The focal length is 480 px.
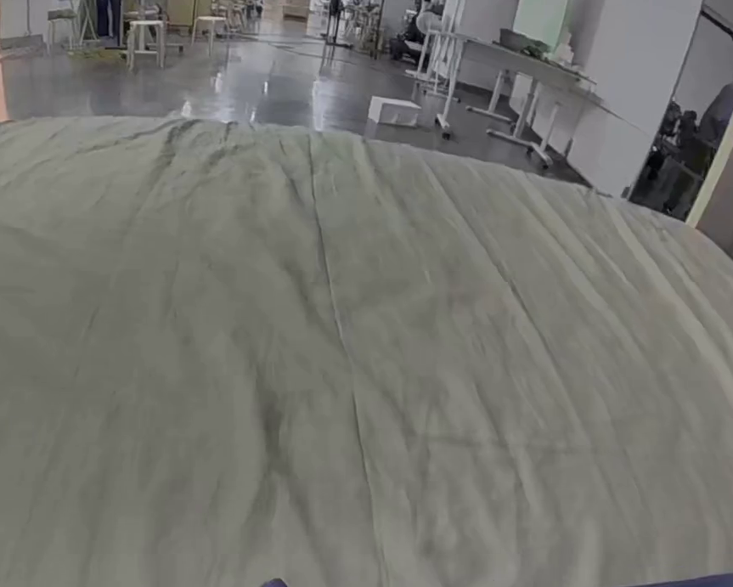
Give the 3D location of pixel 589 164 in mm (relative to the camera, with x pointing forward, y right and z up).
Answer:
(3158, 1553, 938)

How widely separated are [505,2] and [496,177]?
5254 mm

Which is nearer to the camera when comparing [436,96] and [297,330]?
[297,330]

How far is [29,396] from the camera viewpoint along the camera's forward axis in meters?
0.27

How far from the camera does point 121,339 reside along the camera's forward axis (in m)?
0.34

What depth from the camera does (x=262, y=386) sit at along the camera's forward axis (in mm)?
331

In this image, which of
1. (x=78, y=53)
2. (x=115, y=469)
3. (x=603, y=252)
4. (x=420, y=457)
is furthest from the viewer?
(x=78, y=53)

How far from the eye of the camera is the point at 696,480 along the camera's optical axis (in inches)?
14.66

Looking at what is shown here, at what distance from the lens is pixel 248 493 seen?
0.847 feet

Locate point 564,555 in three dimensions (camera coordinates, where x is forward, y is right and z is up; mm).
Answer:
(275, 139, -164)

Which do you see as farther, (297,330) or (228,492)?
(297,330)

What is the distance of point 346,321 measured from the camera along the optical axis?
1.380 feet

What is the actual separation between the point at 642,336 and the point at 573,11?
4.03 m

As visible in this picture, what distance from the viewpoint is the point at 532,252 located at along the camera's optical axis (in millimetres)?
663

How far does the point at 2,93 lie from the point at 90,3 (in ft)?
8.17

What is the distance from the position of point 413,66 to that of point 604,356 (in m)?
6.55

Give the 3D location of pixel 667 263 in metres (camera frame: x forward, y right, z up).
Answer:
(0.830, 0.574, 0.081)

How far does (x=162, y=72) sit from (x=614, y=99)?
356.0cm

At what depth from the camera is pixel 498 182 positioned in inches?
36.03

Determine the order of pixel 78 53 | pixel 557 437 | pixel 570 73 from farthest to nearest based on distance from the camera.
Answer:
1. pixel 78 53
2. pixel 570 73
3. pixel 557 437

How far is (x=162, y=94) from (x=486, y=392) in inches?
140.20

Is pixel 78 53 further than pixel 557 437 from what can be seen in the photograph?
Yes

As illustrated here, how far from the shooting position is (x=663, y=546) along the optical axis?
300mm
